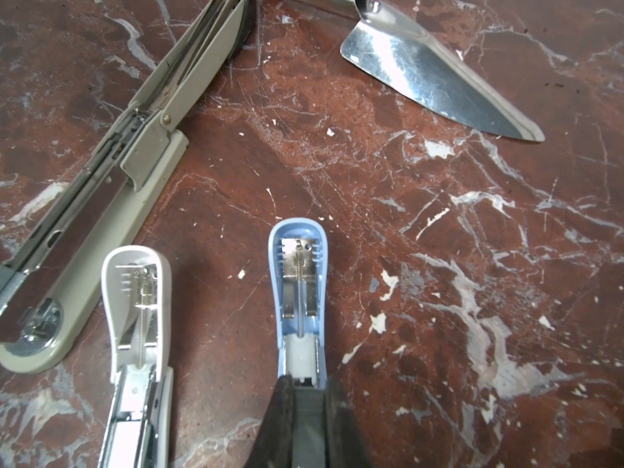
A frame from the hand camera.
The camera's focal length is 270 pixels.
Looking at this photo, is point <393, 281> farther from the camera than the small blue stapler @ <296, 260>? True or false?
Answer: True.
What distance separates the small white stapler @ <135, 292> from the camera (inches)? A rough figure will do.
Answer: ~5 inches.
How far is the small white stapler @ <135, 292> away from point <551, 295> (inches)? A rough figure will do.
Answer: ~9 inches.
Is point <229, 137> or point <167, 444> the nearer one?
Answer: Point <167, 444>.
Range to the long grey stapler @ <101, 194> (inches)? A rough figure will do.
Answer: ~6 inches.
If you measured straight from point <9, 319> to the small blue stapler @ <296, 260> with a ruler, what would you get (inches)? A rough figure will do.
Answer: ~5 inches.
